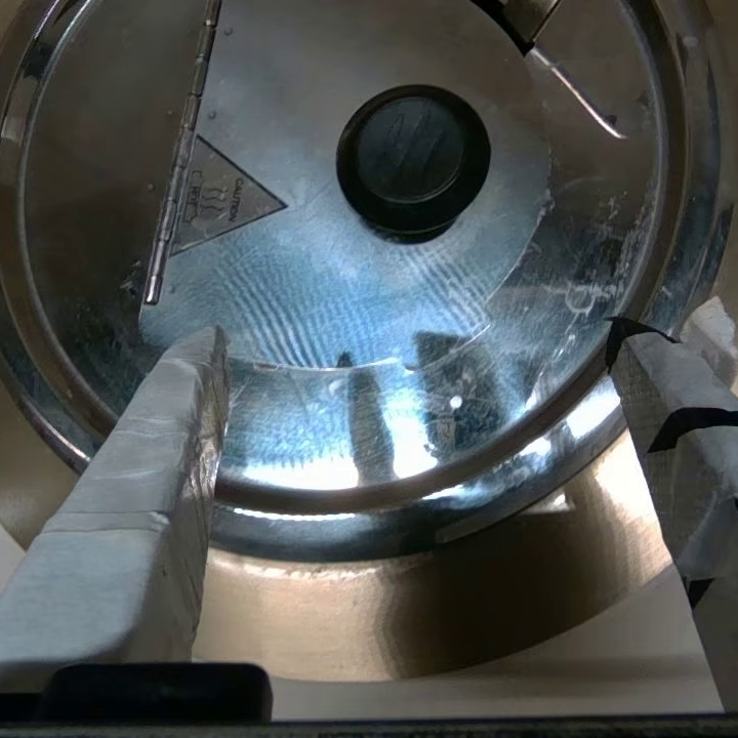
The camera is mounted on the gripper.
How much is the width of the knob at [413, 159]? I need it in centimetres.
=> About 4.2cm.
Quick check: how far is the knob at [413, 159] from the lid at [327, 277]? I need it in centimetres.
=> About 4.3cm.
